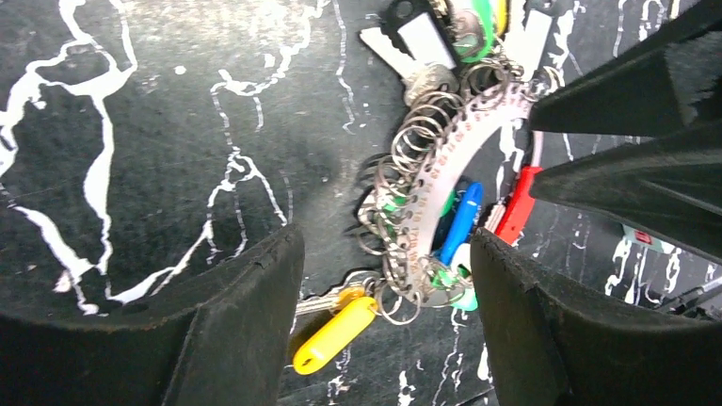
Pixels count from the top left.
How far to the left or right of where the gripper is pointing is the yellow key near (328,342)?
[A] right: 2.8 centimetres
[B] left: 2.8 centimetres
B
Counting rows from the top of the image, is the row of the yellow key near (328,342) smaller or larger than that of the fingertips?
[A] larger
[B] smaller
A
